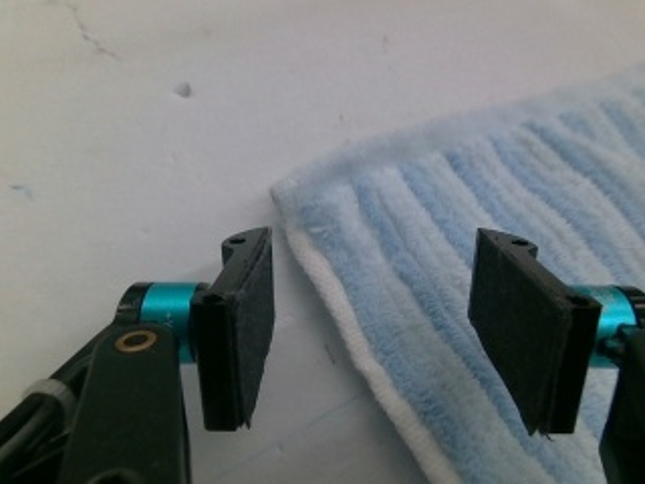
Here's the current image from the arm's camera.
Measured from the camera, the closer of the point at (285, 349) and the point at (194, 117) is the point at (285, 349).
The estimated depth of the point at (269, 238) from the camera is 3.8 inches.
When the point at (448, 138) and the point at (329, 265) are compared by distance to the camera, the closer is the point at (329, 265).
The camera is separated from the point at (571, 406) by 2.8 inches.
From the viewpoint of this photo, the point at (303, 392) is 4.1 inches away.
